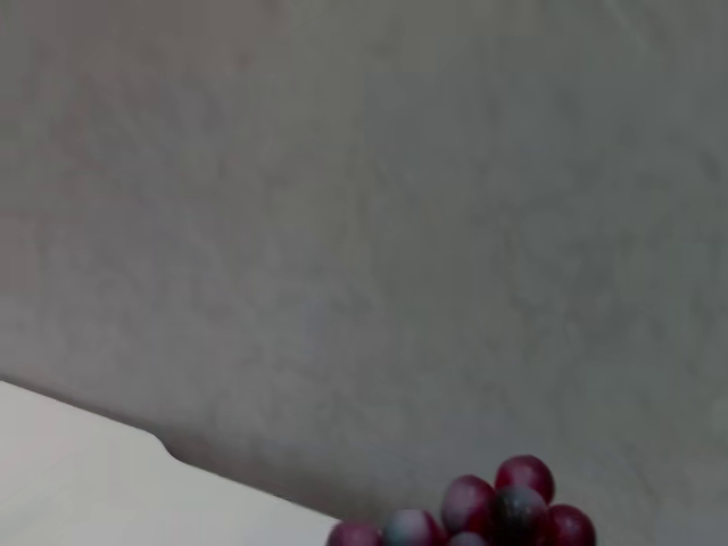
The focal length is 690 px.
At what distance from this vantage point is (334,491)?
602mm

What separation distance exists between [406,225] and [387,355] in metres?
0.108

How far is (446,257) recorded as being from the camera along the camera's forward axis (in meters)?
0.507

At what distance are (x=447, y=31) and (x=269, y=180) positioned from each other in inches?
7.17

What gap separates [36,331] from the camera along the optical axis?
69.7 centimetres

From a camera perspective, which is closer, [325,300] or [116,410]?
[325,300]

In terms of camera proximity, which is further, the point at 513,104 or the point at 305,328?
the point at 305,328

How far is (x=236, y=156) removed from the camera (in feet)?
1.829

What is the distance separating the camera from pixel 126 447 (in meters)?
0.629

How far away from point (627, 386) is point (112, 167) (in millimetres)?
458

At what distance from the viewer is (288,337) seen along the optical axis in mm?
583

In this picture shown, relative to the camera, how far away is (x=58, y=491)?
0.560m

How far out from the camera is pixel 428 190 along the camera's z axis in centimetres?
49.9

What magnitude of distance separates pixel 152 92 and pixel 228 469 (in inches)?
13.48

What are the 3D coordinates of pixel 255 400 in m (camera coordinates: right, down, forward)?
(-0.103, 0.112, 0.614)

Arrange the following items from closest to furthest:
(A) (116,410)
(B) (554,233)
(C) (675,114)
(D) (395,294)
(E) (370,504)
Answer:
(C) (675,114) < (B) (554,233) < (D) (395,294) < (E) (370,504) < (A) (116,410)

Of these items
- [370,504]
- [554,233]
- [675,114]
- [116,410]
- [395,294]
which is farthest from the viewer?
[116,410]

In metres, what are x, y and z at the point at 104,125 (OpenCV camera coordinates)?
(-0.231, -0.129, 0.600)

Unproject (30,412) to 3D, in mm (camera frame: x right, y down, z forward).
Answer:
(-330, 133, 671)

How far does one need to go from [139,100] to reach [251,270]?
16.9cm

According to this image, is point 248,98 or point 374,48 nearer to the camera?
point 374,48

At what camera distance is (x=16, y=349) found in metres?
0.716

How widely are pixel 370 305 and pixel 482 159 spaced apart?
14.6 centimetres
